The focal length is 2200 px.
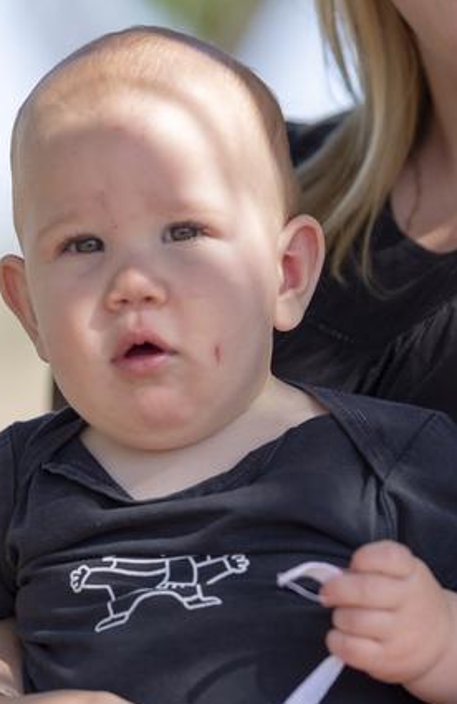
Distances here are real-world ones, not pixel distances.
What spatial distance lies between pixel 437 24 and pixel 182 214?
1.88 ft

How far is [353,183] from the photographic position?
3.04m

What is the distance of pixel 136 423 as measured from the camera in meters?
2.36

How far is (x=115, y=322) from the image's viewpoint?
7.70 feet

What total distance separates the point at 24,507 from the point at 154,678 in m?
0.31

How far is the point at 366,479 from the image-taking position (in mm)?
2342

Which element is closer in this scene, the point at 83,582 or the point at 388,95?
the point at 83,582

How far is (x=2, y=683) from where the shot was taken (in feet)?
7.93

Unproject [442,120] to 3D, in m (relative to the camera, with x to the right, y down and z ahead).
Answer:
(0.29, -0.32, 2.98)

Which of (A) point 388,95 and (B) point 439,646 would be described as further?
(A) point 388,95

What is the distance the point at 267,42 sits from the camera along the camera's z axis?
10.1 m

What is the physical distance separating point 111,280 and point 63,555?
0.30 meters

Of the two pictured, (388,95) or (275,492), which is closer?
(275,492)

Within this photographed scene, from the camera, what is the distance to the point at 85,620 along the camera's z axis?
233 cm

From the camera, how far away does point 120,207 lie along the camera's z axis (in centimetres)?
236

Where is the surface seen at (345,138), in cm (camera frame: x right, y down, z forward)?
(17, -31, 319)

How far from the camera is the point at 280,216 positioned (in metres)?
2.50

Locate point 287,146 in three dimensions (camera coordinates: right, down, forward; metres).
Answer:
(0.07, -0.24, 2.59)

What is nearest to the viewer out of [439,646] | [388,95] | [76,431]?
[439,646]

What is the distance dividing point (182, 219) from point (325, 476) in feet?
1.04

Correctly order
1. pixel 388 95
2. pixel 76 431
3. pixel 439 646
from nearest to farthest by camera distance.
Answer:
pixel 439 646 → pixel 76 431 → pixel 388 95

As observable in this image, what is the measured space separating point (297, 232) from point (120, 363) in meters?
0.29

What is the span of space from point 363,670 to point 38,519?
432mm
